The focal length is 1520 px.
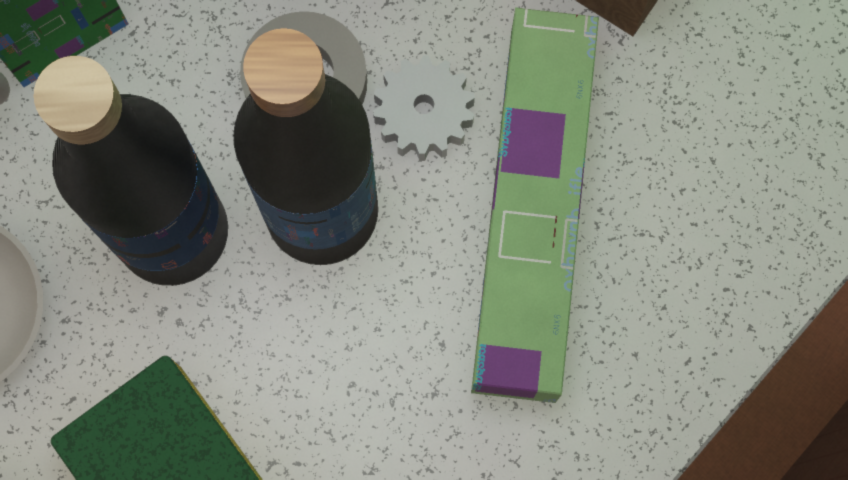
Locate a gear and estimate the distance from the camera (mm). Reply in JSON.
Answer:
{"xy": [431, 92], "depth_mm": 801}

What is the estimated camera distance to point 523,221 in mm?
762

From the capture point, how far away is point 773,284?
0.794 meters

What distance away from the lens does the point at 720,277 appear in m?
0.795

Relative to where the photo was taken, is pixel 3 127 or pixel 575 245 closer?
pixel 575 245

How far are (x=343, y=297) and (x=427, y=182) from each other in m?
0.076

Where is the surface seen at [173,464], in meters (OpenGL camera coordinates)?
(-0.121, -0.108, -0.736)

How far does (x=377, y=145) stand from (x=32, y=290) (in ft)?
0.635

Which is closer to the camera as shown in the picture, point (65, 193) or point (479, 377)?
point (65, 193)

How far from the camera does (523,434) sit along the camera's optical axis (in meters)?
0.777

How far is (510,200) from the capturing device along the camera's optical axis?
30.08 inches

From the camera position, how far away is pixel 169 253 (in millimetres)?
724

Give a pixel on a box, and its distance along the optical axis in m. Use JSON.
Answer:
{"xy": [536, 207], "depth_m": 0.763}

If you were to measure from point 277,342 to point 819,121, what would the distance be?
1.019ft

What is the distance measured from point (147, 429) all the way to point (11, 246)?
0.124 m

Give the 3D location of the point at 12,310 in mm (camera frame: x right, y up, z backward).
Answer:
(-212, -36, -785)

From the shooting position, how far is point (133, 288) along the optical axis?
31.20 inches

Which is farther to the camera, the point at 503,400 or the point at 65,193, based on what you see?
the point at 503,400

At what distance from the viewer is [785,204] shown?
80.3 centimetres
